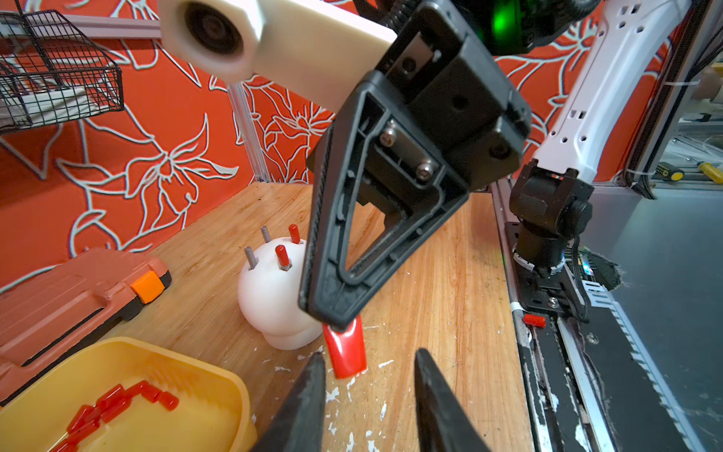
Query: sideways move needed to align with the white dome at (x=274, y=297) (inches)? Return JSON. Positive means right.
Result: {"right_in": -3.9}
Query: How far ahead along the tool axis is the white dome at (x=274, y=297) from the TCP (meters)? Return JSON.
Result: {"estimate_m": 0.149}
